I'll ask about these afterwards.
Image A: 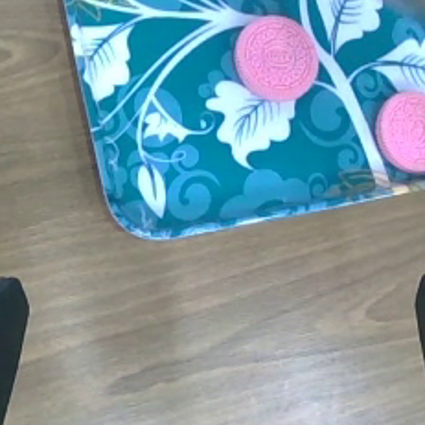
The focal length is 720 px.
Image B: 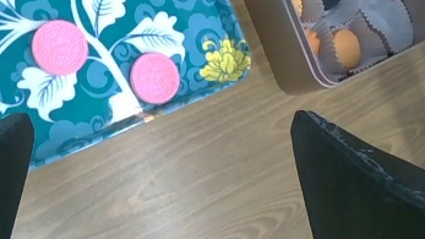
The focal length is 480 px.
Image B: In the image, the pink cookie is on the left.
